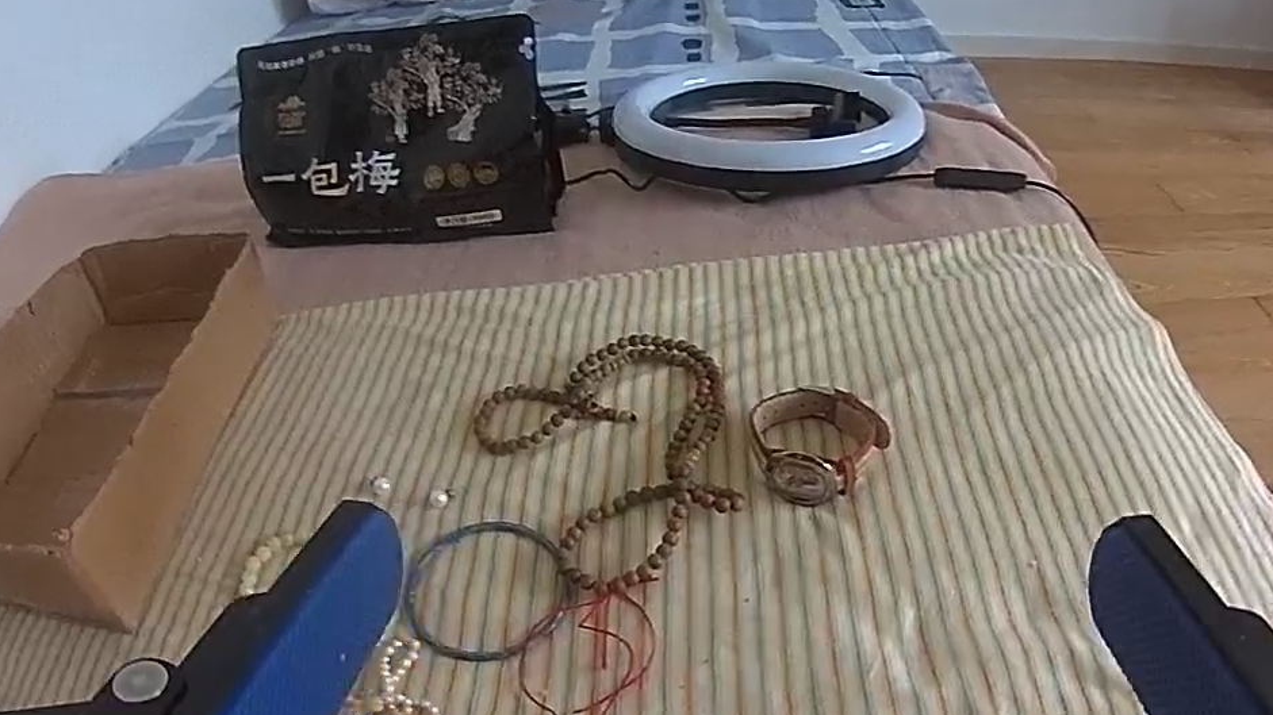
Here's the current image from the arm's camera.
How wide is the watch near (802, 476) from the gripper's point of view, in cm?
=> About 6.1 cm across.
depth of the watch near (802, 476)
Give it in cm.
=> It's roughly 35.7 cm from the lens.
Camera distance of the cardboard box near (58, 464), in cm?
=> Approximately 35.6 cm.
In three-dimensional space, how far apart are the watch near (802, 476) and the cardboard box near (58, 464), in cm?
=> The distance is about 42.5 cm.
